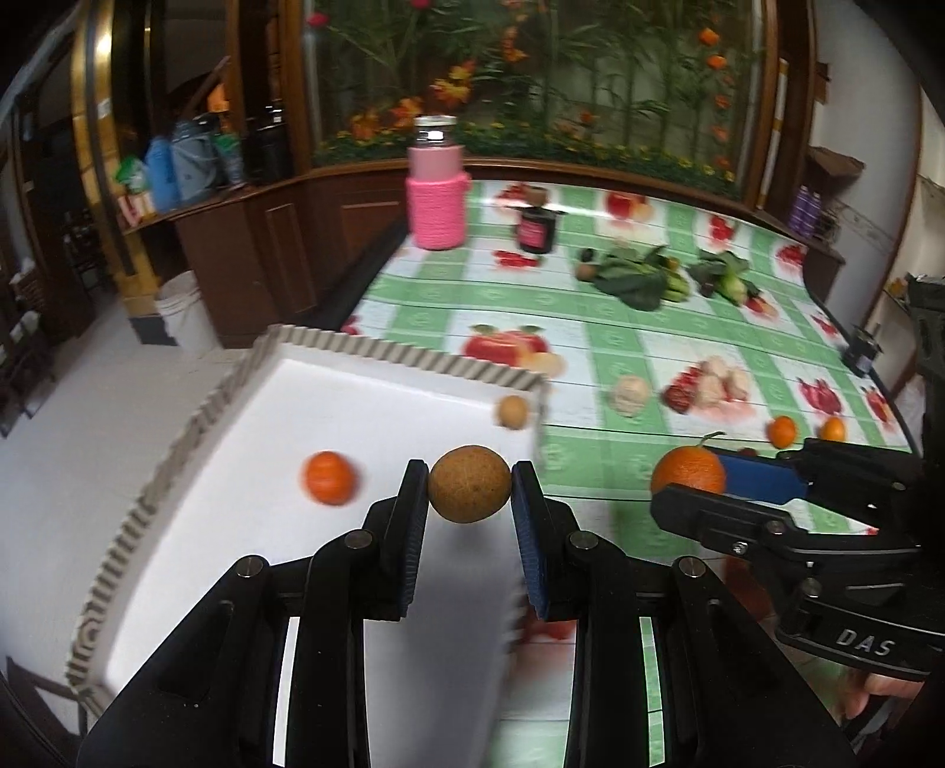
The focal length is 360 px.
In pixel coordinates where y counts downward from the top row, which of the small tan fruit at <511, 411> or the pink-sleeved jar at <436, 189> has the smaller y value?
the pink-sleeved jar
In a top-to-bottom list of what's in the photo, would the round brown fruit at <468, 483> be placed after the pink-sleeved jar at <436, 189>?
yes
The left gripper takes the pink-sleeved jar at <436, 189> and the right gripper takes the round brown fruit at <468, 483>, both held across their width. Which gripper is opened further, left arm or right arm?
left arm
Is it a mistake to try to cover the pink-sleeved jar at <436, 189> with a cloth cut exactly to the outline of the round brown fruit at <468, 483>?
yes
